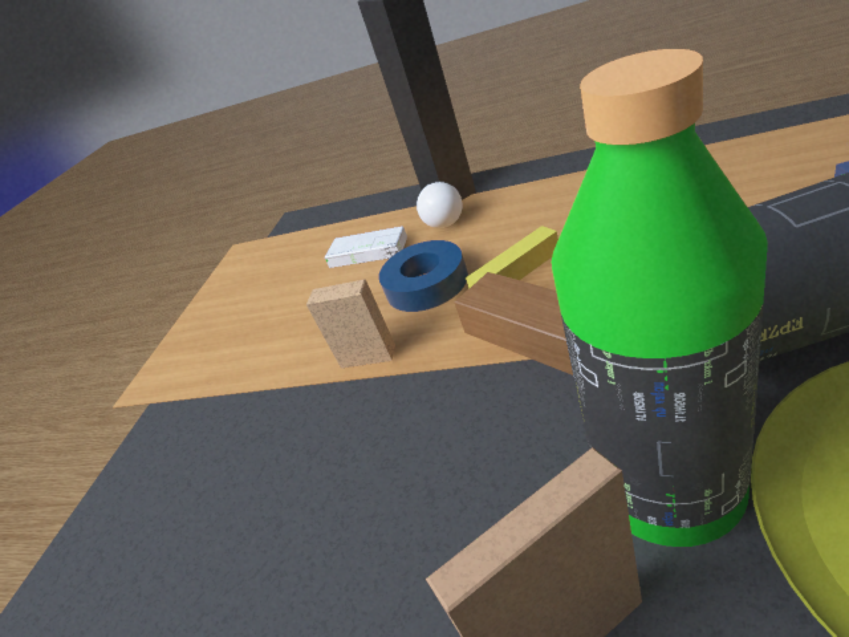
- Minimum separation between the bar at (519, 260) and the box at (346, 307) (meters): 0.067 metres
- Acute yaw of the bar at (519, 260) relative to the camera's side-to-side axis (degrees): 35 degrees
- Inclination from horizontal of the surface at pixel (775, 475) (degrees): 26 degrees
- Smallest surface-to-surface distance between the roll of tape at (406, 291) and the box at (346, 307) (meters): 0.037 metres
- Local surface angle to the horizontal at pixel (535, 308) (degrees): 0 degrees
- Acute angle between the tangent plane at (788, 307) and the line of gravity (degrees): 19 degrees
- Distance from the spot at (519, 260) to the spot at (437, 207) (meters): 0.108 metres
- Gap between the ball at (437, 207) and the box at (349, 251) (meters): 0.017 metres
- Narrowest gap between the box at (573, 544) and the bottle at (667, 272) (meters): 0.021 metres
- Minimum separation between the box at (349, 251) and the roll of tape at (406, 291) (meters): 0.024 metres
